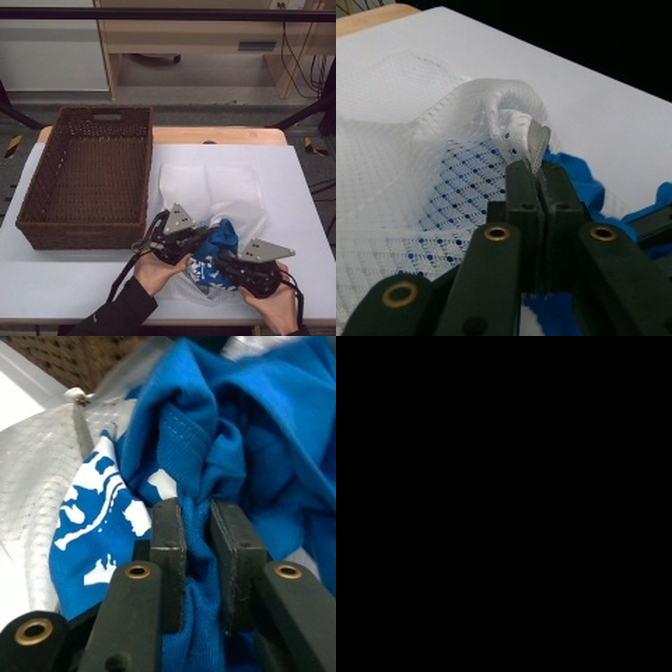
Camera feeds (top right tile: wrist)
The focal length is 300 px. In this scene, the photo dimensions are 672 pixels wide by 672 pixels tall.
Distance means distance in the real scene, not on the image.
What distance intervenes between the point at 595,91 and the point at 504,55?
12.7 cm

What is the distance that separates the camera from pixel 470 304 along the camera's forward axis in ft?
0.17

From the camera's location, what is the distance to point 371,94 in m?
0.31

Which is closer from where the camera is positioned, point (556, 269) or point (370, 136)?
point (556, 269)

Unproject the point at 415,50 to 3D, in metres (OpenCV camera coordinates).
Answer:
(-0.111, -0.146, 0.377)

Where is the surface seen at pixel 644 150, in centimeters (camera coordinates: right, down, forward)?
(13.7, -1.7, 29.5)

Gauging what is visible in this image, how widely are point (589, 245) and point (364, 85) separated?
31.7 centimetres

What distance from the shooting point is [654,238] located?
0.14 meters

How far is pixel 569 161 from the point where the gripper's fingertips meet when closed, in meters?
0.07

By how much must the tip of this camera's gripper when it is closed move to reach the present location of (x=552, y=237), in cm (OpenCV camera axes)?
(0.4, 1.1, -3.4)

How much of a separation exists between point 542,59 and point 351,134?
10.02 inches

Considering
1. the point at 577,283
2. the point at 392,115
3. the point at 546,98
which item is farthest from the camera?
the point at 546,98

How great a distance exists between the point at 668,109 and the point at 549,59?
0.16 m

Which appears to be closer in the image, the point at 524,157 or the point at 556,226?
the point at 556,226

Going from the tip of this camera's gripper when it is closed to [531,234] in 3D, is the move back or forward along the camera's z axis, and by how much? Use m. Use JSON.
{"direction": "back", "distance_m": 0.033}

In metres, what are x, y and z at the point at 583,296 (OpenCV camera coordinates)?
(0.018, 0.029, 0.069)

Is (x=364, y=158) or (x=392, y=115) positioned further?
(x=392, y=115)

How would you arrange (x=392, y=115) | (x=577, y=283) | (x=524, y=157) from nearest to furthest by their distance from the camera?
(x=577, y=283), (x=524, y=157), (x=392, y=115)

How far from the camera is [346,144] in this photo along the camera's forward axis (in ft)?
0.84

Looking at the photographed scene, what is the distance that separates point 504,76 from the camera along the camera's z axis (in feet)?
1.18

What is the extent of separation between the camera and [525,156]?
4.89 inches

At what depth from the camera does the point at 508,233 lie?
71 mm

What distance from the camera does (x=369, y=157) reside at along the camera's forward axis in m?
0.25

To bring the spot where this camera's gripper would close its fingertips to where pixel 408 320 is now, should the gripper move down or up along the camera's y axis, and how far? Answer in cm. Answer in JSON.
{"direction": "down", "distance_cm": 1.8}

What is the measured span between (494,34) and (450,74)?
0.13m

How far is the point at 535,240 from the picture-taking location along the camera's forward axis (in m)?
0.08

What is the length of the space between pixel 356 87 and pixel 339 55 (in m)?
0.07
